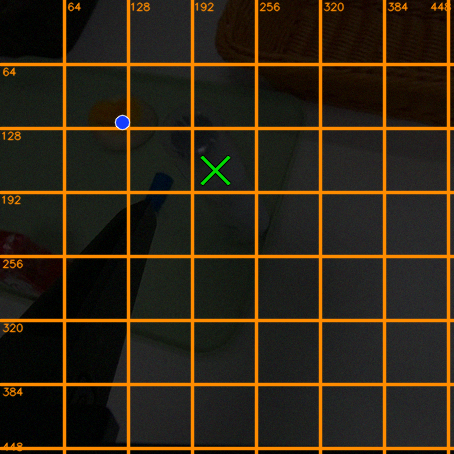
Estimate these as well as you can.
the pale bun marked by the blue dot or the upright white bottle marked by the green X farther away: the pale bun
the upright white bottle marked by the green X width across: 0.038 m
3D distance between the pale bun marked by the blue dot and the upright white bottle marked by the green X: 0.201 m
